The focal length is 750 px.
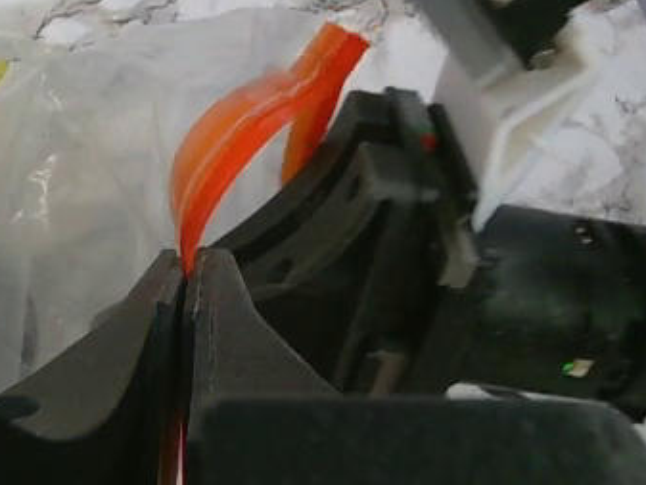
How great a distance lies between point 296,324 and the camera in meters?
0.21

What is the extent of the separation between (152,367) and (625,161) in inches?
20.95

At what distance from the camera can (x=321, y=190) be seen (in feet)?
0.70

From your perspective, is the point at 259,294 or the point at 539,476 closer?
the point at 539,476

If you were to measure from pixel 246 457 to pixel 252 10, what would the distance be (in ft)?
1.24

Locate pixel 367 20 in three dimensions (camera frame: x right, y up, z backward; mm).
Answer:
(26, 133, -446)

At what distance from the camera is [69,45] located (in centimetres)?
33.2

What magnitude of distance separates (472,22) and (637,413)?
0.446 feet

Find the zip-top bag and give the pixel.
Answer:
(68, 144)

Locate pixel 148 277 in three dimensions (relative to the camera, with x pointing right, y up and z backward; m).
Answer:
(-0.029, -0.006, -0.123)

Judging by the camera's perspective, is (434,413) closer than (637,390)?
Yes

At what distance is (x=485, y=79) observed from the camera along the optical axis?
183 millimetres

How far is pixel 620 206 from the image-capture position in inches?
21.50

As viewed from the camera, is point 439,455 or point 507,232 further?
point 507,232

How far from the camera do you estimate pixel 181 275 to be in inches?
4.93

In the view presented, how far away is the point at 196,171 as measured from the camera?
142mm

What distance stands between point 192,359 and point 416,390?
13.0cm

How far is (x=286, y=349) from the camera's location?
0.311 ft
